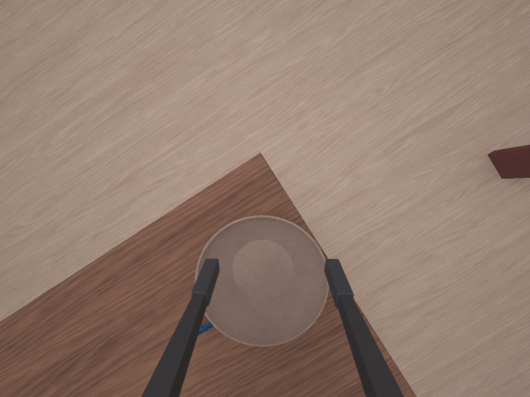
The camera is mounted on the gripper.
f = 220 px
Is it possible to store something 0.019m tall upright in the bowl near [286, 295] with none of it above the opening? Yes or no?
Yes.
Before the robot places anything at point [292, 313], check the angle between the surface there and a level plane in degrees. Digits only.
46
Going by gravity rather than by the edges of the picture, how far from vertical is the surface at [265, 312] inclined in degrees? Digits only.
49
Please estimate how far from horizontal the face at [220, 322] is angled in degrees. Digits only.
59
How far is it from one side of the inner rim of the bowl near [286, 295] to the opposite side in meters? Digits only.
0.157
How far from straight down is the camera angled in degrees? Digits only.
3
